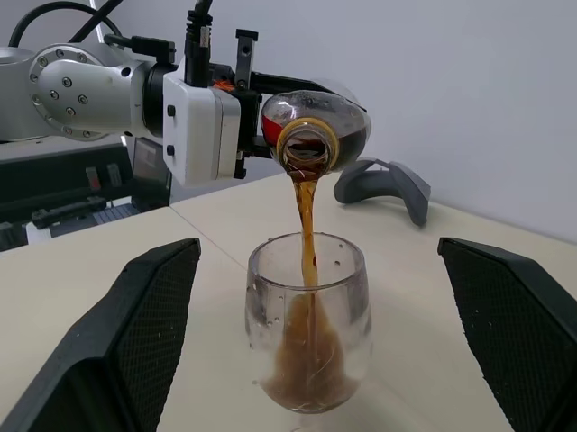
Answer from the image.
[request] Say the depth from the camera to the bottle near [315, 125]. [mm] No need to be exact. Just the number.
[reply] 166
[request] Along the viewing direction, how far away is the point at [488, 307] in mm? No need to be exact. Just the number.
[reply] 78
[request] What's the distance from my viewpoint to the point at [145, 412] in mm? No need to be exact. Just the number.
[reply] 66
